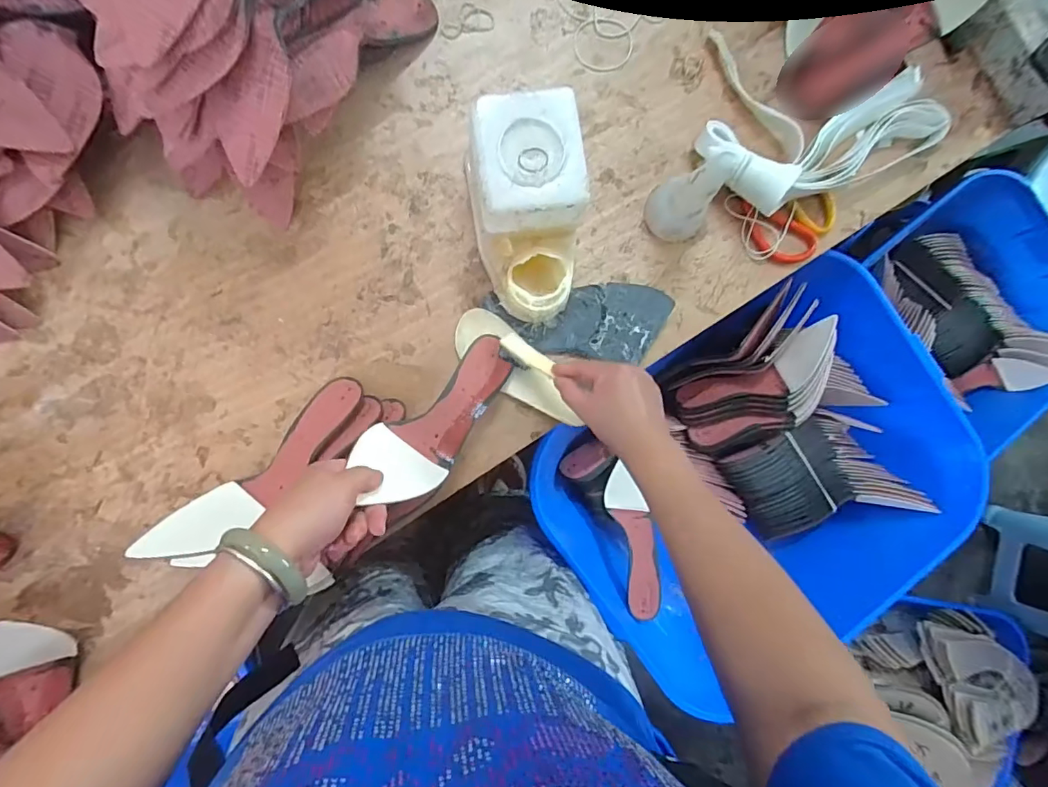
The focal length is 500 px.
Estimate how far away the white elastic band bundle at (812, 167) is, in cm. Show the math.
Opposite edges: (725, 180), (950, 120)
Physical size ≈ 27.3 cm
Apparent size = √((950 - 725)² + (180 - 120)²) = 233 px
Depth = focal length · physical size / apparent size = 500 · 27.3 / 233 = 58.6 cm
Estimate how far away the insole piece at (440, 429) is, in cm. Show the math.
Opposite edges: (357, 499), (507, 375)
Physical size ≈ 20.0 cm
Apparent size = √((507 - 357)² + (499 - 375)²) = 195 px
Depth = focal length · physical size / apparent size = 500 · 20.0 / 195 = 51.3 cm
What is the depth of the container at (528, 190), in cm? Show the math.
Opposite edges: (507, 92), (544, 322)
Physical size ≈ 24.5 cm
Apparent size = √((544 - 507)² + (322 - 92)²) = 233 px
Depth = focal length · physical size / apparent size = 500 · 24.5 / 233 = 52.6 cm
